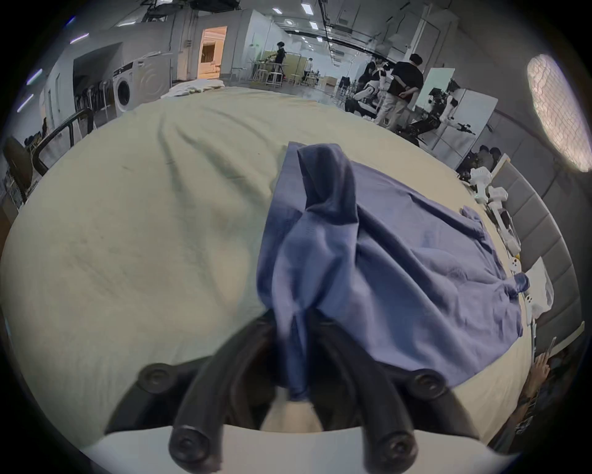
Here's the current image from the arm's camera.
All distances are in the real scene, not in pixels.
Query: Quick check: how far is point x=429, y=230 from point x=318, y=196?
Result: Roughly 0.184 meters.
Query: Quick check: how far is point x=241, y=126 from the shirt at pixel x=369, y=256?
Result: Roughly 0.307 meters.
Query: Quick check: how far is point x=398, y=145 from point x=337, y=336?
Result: Roughly 0.686 meters.
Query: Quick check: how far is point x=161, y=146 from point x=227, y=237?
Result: Roughly 0.220 meters.
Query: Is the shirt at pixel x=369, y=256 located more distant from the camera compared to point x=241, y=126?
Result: no
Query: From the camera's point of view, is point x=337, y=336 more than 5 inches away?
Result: no
